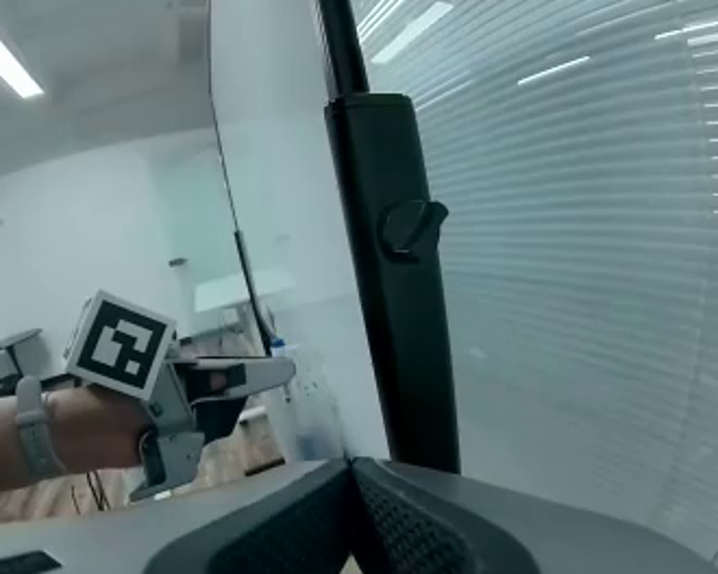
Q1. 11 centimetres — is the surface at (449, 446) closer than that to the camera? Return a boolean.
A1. False

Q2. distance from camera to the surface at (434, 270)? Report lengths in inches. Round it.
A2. 6 inches.

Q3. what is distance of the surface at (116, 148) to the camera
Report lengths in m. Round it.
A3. 2.98 metres.

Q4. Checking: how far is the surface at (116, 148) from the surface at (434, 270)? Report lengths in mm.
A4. 4188 millimetres.

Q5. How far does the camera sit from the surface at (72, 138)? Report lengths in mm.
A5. 2747 millimetres.

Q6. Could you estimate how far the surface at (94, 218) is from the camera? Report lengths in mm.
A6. 2955 millimetres.

